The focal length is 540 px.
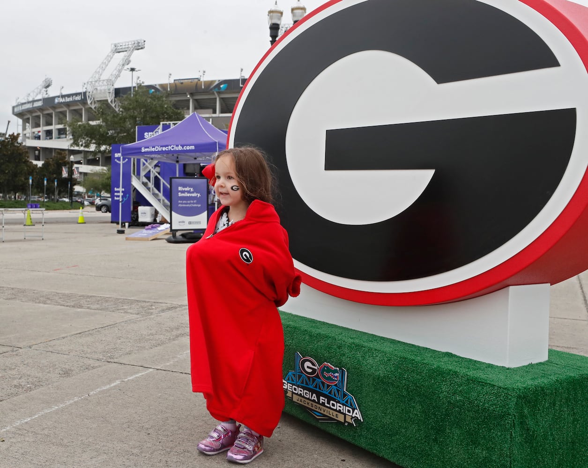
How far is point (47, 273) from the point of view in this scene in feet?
28.0

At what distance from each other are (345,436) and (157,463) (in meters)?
0.89

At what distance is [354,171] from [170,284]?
5456mm

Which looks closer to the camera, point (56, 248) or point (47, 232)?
point (56, 248)

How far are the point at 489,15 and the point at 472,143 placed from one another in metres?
0.54

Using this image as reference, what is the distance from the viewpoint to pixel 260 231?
7.88 ft

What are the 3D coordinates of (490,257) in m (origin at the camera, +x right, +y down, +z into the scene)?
(0.80, 0.10, 2.20)

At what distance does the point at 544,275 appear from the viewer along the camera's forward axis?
2207 mm

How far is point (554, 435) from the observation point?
208 centimetres

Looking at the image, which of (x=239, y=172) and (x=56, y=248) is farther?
(x=56, y=248)

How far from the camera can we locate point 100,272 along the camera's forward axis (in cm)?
866

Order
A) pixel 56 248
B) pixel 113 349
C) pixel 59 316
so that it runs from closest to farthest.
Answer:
pixel 113 349, pixel 59 316, pixel 56 248

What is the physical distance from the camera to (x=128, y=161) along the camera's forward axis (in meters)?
21.1

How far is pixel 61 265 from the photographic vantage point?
9.45 m

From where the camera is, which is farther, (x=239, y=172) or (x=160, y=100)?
(x=160, y=100)

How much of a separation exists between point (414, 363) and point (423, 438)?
0.30m

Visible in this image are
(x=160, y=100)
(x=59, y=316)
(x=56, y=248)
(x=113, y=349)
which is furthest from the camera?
(x=160, y=100)

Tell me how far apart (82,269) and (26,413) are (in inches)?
246

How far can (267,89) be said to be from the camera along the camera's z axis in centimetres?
330

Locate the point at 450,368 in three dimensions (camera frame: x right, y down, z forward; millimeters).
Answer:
(637, 546, 2180)

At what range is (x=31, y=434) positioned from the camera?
2.78 meters

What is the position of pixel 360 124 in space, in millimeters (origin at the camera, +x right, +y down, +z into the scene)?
(344, -565, 2768)

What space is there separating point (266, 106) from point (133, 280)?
538cm
